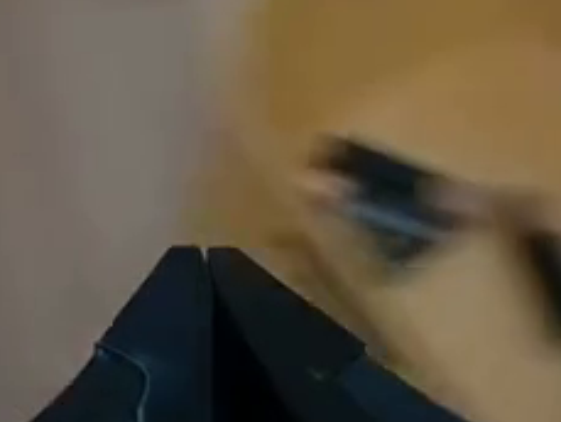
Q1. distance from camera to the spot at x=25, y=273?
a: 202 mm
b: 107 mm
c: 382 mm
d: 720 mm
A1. a

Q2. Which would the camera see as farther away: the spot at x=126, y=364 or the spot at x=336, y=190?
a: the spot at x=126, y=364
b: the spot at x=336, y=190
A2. b

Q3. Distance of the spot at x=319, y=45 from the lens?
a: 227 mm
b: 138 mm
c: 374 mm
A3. a

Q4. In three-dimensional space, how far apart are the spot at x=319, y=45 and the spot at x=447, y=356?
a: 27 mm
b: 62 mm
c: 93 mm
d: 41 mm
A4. c

